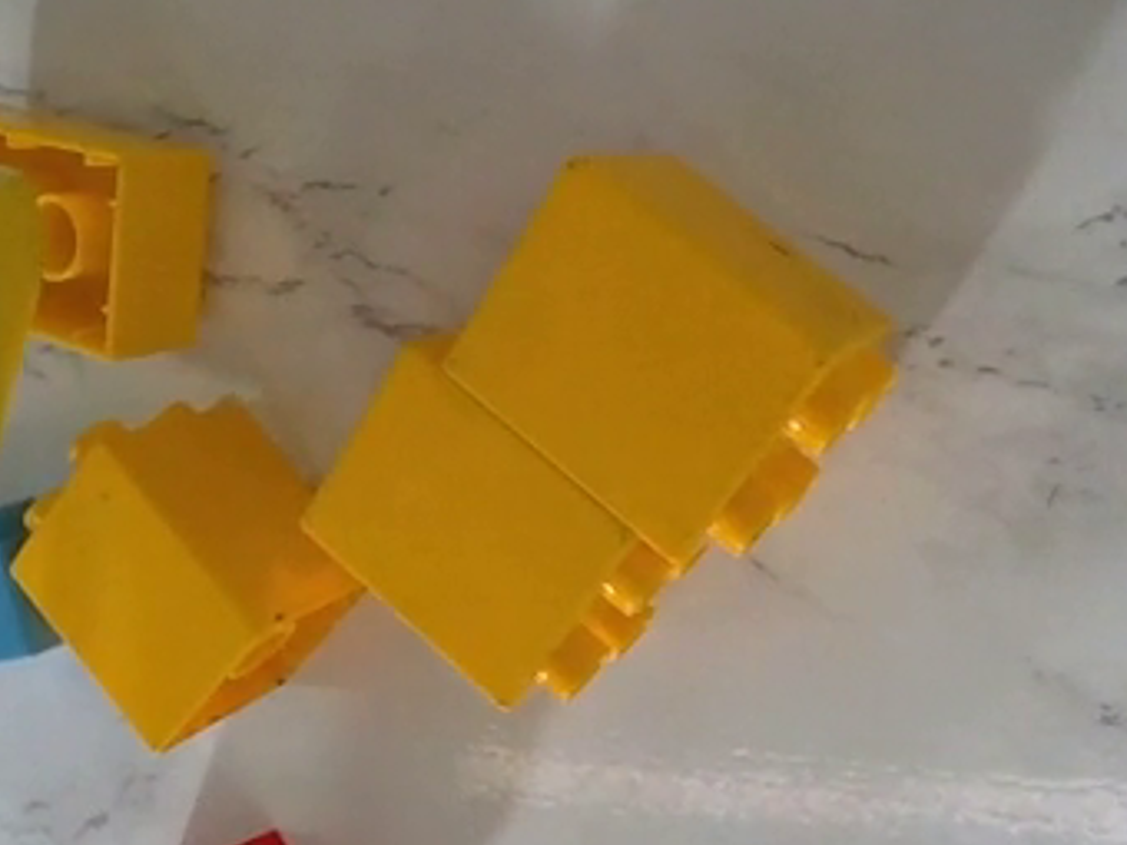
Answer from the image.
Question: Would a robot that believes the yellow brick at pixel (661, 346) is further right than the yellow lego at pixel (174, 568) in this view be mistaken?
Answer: no

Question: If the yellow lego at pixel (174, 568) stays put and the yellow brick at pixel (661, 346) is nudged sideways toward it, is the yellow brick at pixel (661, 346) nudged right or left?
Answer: left

